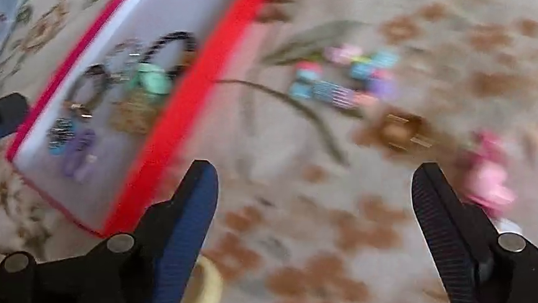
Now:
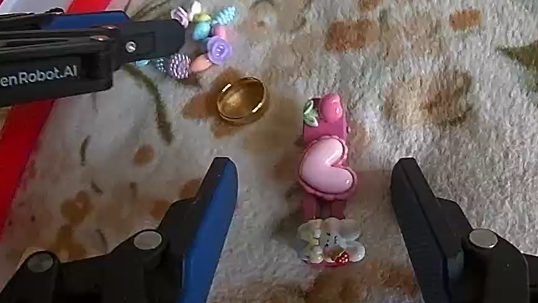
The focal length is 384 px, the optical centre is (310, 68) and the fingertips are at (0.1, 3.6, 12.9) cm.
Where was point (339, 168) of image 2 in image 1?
[501, 186]
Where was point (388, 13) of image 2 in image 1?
[518, 67]
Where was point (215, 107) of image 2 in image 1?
[380, 135]
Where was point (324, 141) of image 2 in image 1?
[487, 166]
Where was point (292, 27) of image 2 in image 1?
[441, 73]
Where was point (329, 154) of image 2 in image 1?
[493, 176]
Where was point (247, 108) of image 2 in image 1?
[409, 138]
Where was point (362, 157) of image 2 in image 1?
[511, 178]
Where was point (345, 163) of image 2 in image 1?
[504, 182]
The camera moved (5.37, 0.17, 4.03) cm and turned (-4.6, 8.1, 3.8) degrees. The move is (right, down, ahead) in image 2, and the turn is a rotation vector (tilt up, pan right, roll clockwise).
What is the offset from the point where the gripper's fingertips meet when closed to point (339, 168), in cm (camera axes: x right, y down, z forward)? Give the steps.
Same point in image 1: (501, 186)
Lens distortion: too large to triangulate
Estimated depth ≈ 12.0 cm
Right of the camera = (x - centre x) × depth / focal length = (339 - 310) × 12.0 / 384 = 0.9 cm
Down from the camera = (y - centre y) × depth / focal length = (168 - 68) × 12.0 / 384 = 3.1 cm
Offset = (right, down, depth) - fingertips = (0.9, 3.1, 12.0) - (0.1, 3.6, 12.9) = (0.8, -0.5, -0.9) cm
Between the fingers? yes
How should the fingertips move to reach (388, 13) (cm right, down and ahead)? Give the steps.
Same point in image 1: (518, 67)
Lens distortion: too large to triangulate
Estimated depth ≈ 16.1 cm
Right of the camera = (x - centre x) × depth / focal length = (388 - 310) × 16.1 / 384 = 3.3 cm
Down from the camera = (y - centre y) × depth / focal length = (13 - 68) × 16.1 / 384 = -2.3 cm
Offset = (right, down, depth) - fingertips = (3.3, -2.3, 16.1) - (0.1, 3.6, 12.9) = (3.2, -5.9, 3.2) cm
Between the fingers? no
